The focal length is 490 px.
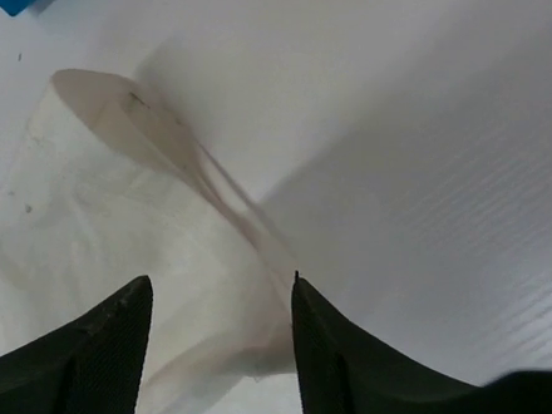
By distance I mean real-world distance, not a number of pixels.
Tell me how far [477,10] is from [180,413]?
0.20 m

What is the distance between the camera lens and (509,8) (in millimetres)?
180

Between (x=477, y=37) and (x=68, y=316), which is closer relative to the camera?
(x=477, y=37)

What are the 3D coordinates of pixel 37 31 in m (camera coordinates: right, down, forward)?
(-0.103, -0.075, 0.207)

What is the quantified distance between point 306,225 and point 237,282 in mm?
36

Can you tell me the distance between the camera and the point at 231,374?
0.670 ft

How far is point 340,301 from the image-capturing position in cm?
19.6

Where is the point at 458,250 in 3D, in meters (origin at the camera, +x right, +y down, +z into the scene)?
(0.068, 0.016, 0.188)

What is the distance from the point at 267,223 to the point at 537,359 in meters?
0.11

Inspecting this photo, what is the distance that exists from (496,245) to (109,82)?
16.4cm

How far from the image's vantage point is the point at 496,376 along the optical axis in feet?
0.62

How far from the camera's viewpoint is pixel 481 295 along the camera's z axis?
0.618 feet

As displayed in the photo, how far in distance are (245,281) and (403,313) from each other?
0.206 ft

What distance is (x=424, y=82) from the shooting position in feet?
0.61

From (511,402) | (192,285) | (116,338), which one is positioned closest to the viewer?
(511,402)

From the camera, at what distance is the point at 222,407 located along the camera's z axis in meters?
0.21

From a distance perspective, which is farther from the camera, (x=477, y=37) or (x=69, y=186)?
(x=69, y=186)

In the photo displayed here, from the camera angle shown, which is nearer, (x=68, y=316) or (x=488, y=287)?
(x=488, y=287)

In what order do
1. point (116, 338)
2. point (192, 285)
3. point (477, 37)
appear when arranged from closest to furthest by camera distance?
point (116, 338) < point (477, 37) < point (192, 285)

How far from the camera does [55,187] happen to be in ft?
0.68

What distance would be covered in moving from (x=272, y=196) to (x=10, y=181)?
4.71 inches

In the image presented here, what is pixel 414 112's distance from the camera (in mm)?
187

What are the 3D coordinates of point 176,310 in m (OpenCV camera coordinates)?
(-0.043, 0.044, 0.206)
